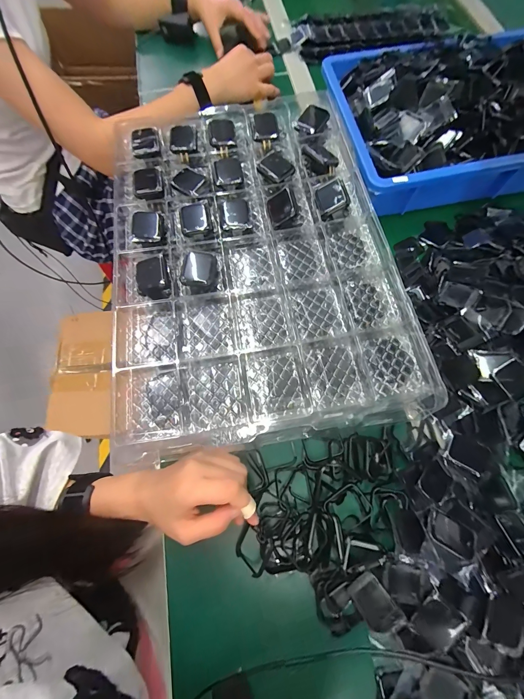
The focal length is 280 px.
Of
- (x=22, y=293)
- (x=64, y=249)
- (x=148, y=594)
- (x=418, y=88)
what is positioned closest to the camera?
(x=148, y=594)

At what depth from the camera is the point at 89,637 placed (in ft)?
0.70

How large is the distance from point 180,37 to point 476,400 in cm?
89.6

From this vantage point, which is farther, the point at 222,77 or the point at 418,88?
the point at 222,77

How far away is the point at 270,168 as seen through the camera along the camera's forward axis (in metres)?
0.35

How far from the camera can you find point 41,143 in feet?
1.84

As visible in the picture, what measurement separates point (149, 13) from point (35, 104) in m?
0.57

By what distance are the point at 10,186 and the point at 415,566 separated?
92.6cm

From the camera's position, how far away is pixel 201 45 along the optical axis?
0.63 meters

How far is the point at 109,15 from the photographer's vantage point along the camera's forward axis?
2.304 ft

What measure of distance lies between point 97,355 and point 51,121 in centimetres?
46.5

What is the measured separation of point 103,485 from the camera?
0.30 metres

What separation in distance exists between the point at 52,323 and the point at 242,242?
1.77 meters

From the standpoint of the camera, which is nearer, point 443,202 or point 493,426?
point 493,426

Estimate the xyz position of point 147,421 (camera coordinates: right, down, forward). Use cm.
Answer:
(-10.7, 6.8, 26.1)

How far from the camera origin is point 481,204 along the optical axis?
445mm

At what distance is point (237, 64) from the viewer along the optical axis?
46.3cm

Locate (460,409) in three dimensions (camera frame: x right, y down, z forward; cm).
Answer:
(22.5, 6.8, 31.5)

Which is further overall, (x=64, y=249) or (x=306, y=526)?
(x=64, y=249)

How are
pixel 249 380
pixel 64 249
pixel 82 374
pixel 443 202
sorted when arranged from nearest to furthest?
1. pixel 249 380
2. pixel 443 202
3. pixel 82 374
4. pixel 64 249

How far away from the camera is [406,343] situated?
0.929ft

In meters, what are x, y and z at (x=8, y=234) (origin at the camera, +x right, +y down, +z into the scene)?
(-0.669, -0.302, 0.734)

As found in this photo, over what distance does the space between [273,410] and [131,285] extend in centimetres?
21.3
